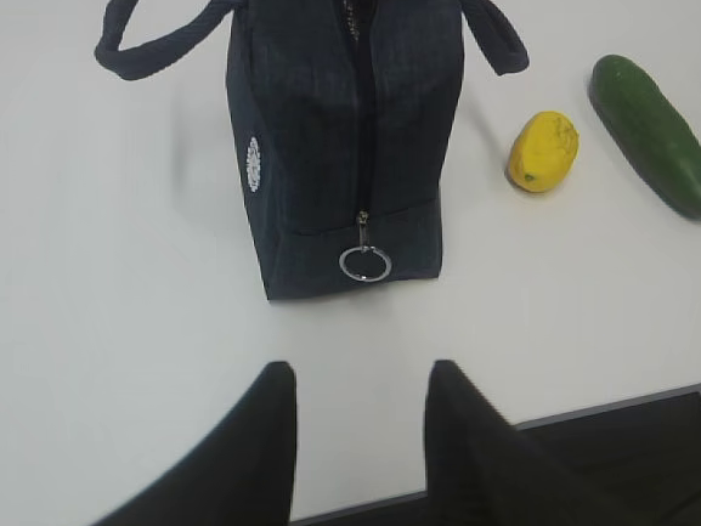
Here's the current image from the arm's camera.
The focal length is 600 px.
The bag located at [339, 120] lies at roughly 30.4 centimeters from the camera.
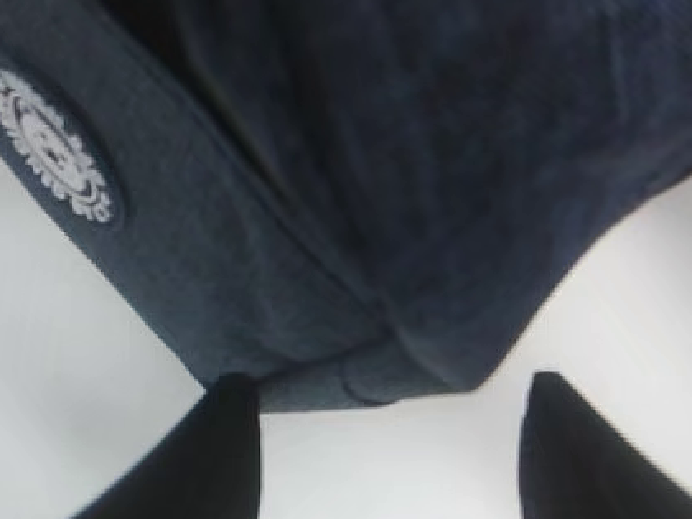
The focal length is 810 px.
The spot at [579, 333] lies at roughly 29.0 centimeters from the camera.
